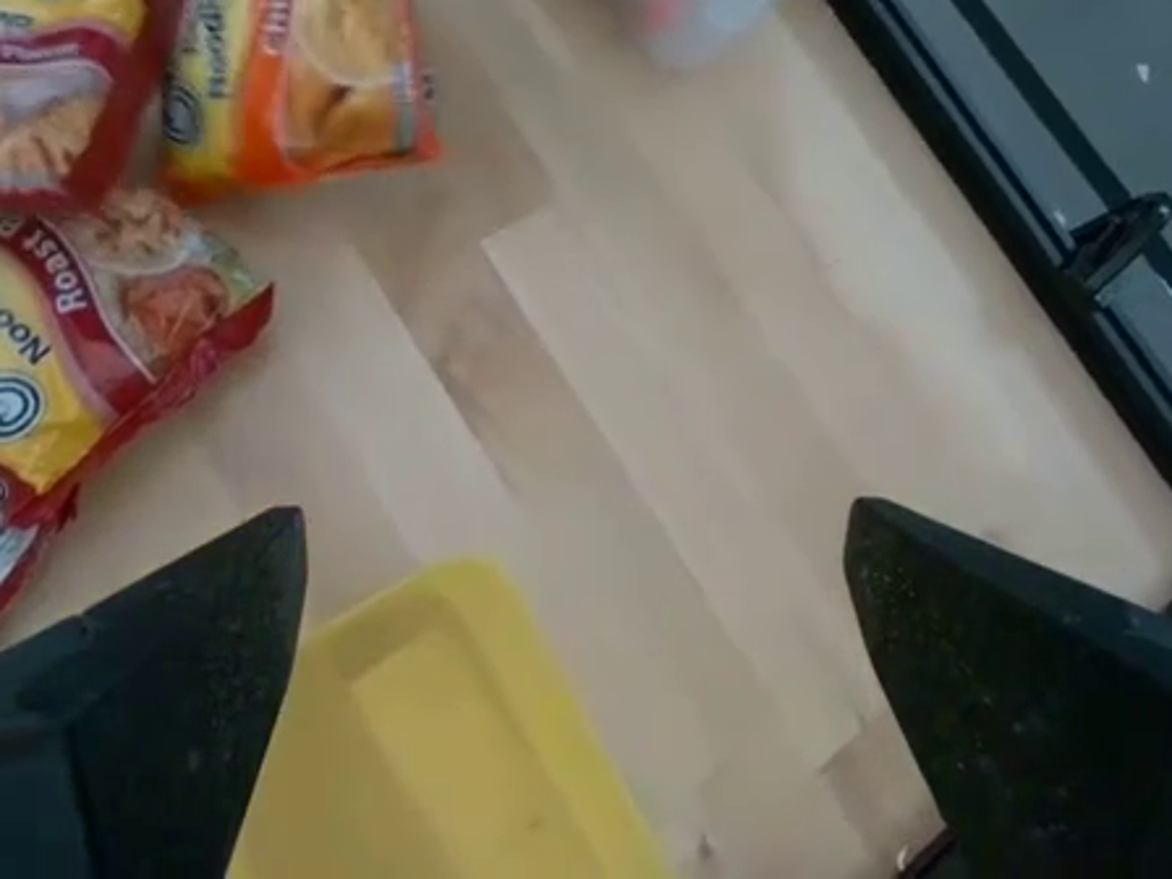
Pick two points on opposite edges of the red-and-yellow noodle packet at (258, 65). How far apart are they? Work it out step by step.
Actual span: about 9.4 cm
Opposite edges: (171, 68), (419, 62)
Apparent span = sqrt((419 - 171)^2 + (68 - 62)^2) = 248 px
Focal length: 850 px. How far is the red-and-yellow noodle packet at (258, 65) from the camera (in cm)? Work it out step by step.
Distance = focal length * actual span / apparent span = 850 * 9.4 / 248 = 32.2 cm
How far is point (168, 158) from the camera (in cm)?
32.3
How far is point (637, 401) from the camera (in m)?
0.367
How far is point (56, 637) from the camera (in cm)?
7.3
